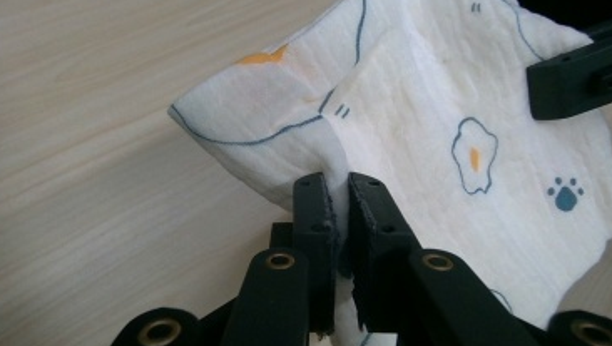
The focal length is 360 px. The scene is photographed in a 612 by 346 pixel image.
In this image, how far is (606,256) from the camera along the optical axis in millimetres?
264

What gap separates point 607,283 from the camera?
0.26 m

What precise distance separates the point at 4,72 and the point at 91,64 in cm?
5.0

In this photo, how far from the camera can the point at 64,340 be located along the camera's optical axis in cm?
17.8

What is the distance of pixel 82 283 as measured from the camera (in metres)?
0.19

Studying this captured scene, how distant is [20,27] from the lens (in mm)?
246

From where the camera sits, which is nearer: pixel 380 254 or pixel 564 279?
pixel 380 254

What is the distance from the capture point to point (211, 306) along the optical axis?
0.648 feet

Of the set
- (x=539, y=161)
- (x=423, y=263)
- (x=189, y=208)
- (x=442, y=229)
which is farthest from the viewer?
(x=189, y=208)

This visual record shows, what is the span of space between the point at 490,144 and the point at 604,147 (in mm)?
56

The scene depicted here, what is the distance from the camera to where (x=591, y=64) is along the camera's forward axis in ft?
0.37

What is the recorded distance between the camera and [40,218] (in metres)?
0.20

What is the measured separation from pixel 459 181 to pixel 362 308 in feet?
0.21

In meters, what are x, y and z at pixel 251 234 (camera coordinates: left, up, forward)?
(0.033, -0.037, 0.219)

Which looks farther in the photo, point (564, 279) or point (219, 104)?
point (564, 279)

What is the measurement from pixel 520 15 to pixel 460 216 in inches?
3.01

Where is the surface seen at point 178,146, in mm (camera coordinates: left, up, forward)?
(82, 17, 233)

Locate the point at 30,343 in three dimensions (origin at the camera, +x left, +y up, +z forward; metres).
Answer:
(0.136, -0.084, 0.175)

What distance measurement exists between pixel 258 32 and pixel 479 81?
196mm

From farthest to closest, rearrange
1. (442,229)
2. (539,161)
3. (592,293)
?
(592,293) → (539,161) → (442,229)

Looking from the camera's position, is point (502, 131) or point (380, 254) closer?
point (380, 254)

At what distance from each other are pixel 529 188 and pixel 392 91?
0.07 meters

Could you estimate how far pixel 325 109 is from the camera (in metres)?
0.11
